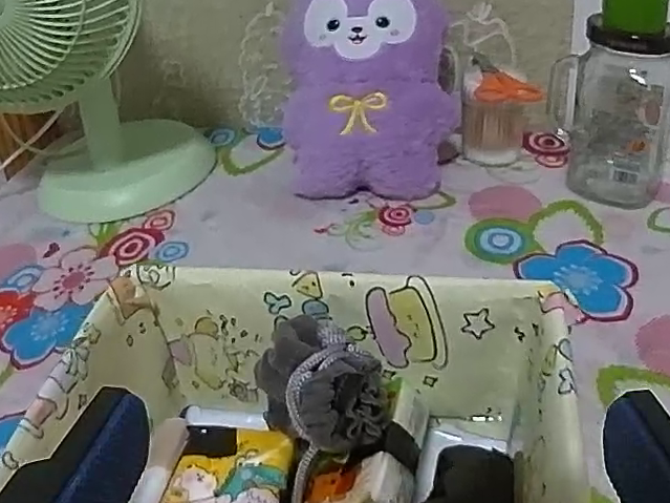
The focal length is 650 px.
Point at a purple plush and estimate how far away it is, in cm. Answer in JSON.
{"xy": [370, 112], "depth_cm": 48.7}
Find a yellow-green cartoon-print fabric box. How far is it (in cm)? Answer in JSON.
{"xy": [178, 335], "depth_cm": 29.2}
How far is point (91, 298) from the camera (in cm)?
42.3
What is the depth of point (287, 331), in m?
0.262
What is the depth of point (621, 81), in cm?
43.9
